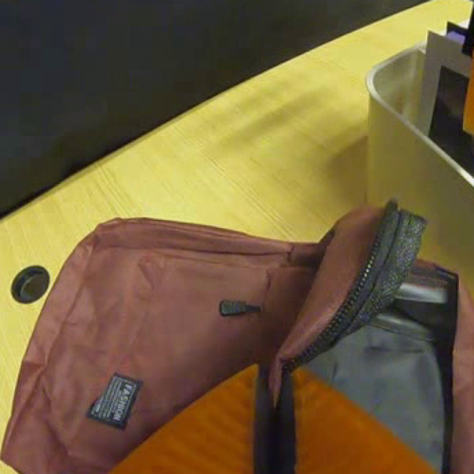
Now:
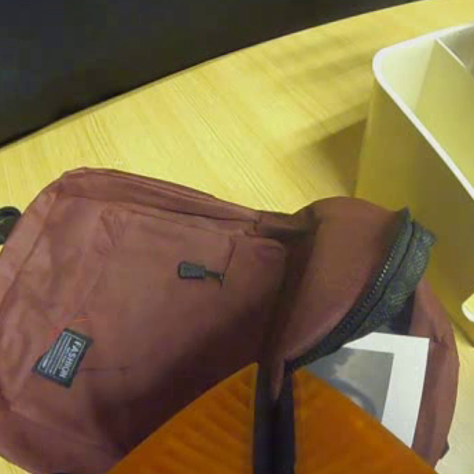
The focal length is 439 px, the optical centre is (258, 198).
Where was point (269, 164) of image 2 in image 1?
[281, 193]
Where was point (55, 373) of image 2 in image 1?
[109, 416]
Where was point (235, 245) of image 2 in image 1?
[272, 277]
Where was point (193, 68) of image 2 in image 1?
[190, 109]
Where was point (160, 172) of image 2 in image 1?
[178, 213]
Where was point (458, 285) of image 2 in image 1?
out of view
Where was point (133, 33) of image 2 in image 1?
[131, 82]
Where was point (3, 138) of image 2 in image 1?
[18, 197]
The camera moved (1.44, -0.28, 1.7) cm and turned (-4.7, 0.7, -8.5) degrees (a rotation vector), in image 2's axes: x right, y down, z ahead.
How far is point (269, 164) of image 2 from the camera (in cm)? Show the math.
Match in image 1: (281, 193)
Lens distortion: too large to triangulate
Depth ≈ 52.7 cm
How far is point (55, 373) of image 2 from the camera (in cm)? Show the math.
Match in image 1: (109, 416)
Lens distortion: too large to triangulate
Depth ≈ 28.8 cm
